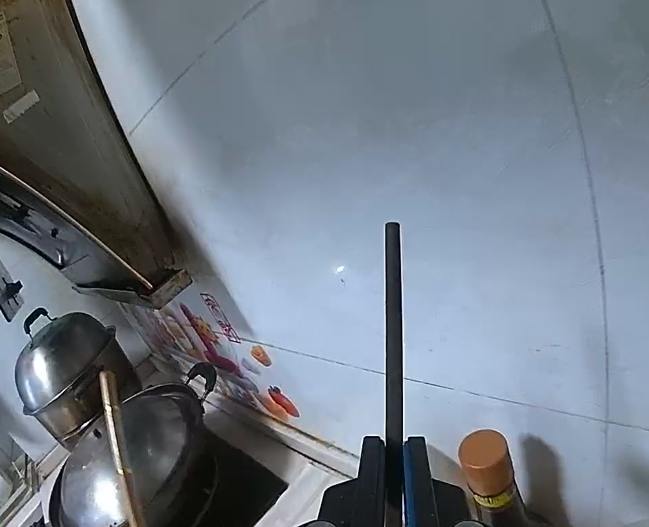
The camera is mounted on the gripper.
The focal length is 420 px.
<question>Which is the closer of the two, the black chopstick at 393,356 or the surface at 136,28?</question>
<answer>The black chopstick at 393,356</answer>
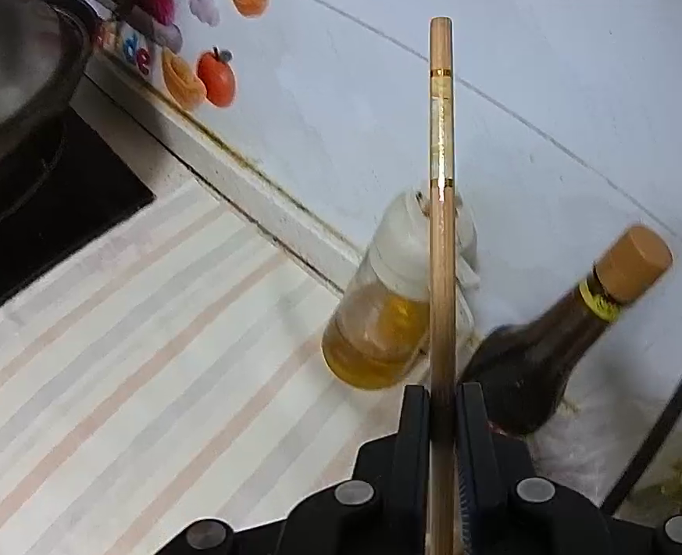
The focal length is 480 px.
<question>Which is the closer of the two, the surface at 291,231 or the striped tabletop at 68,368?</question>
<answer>The striped tabletop at 68,368</answer>
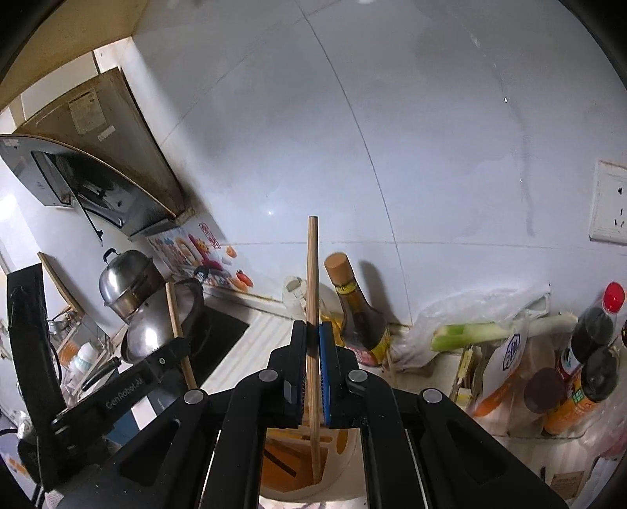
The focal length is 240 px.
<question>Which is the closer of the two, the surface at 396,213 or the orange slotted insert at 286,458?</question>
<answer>The orange slotted insert at 286,458</answer>
